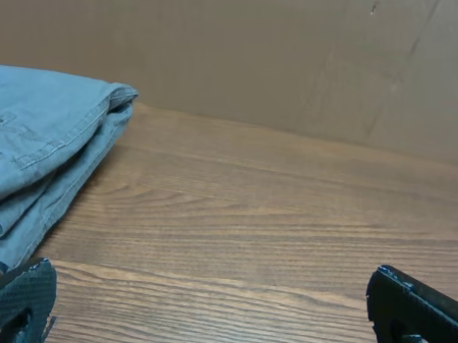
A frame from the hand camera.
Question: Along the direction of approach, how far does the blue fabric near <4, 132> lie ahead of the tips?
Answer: 189 millimeters

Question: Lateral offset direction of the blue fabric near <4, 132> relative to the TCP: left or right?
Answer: Left

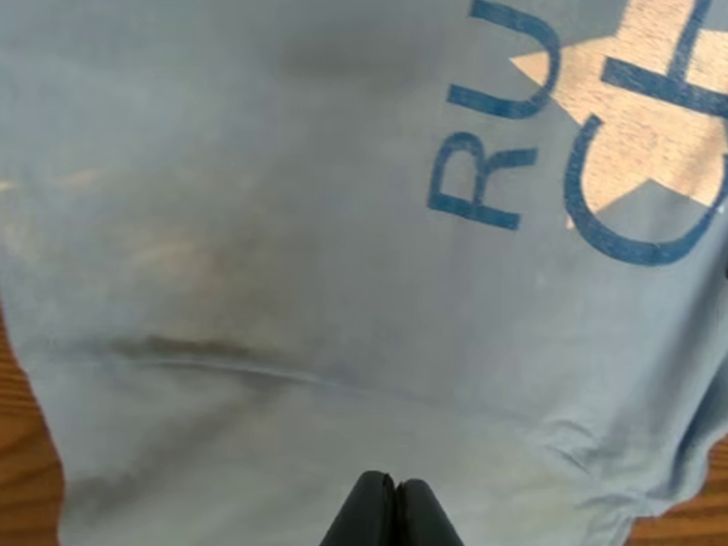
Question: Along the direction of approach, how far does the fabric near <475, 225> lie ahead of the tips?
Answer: 115 millimeters

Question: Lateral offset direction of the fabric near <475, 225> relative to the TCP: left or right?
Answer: Right

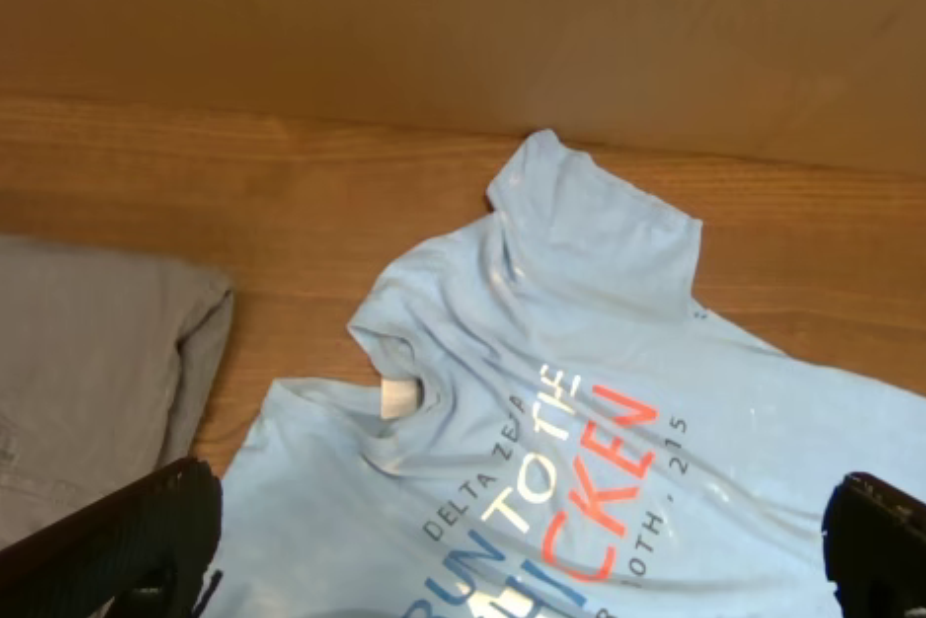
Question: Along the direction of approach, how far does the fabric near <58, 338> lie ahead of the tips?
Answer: 257 millimeters

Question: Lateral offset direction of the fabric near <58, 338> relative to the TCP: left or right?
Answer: Left

